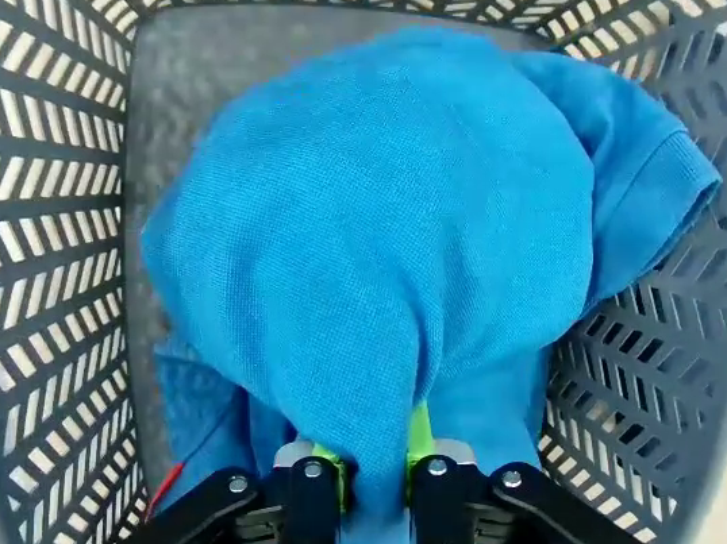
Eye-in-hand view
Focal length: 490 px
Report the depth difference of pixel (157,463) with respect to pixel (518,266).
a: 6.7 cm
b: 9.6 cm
b: 9.6 cm
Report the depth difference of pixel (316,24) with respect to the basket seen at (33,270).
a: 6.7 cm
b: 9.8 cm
a: 6.7 cm
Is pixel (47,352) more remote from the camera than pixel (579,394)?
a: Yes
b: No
b: No
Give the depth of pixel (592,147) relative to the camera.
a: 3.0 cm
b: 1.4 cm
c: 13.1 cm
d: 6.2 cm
c: 13.1 cm
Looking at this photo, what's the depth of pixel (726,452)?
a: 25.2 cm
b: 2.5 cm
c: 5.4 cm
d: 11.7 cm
d: 11.7 cm
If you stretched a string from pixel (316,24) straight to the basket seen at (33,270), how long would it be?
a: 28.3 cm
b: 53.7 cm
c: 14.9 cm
c: 14.9 cm
